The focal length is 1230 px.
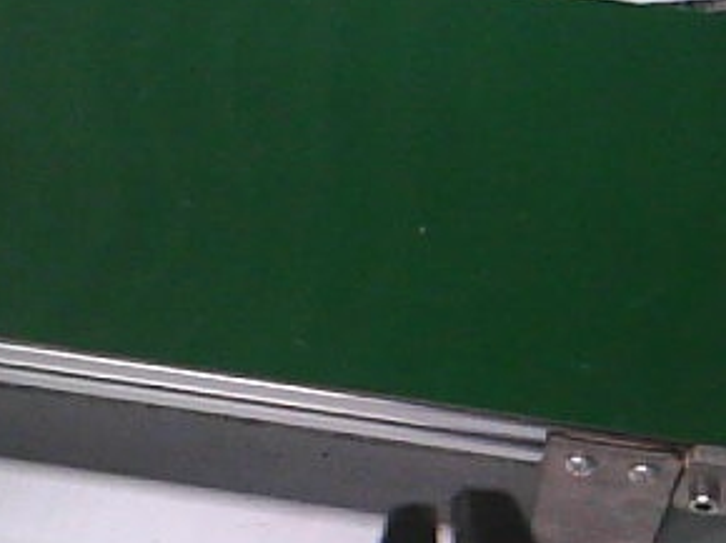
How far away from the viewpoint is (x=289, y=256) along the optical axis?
32.2 cm

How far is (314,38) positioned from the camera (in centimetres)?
36.5

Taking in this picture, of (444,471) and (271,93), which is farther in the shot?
(271,93)

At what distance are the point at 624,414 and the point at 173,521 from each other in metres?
0.136

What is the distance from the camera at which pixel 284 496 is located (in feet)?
1.176

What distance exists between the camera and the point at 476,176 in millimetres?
337

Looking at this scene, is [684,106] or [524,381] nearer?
[524,381]

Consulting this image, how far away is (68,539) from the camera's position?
35.3cm

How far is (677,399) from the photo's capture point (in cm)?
29.7

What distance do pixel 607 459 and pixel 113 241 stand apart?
5.43 inches

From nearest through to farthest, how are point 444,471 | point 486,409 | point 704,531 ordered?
point 486,409 < point 444,471 < point 704,531

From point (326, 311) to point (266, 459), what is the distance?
59mm

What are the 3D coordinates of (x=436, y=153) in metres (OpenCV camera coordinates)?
(0.021, -0.033, 0.341)

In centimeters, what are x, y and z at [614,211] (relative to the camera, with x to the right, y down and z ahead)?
(6.8, -1.6, 33.0)

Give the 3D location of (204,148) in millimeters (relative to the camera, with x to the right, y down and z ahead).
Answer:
(-44, -34, 342)

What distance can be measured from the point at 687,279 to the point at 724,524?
0.267ft

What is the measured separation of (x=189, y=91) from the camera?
35.4 centimetres

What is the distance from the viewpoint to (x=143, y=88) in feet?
1.163

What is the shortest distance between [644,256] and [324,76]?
0.107 m

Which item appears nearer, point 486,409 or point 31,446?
point 486,409

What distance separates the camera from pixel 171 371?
12.04 inches

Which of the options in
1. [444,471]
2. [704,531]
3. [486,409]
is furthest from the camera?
[704,531]

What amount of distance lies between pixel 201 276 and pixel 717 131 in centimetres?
15.0
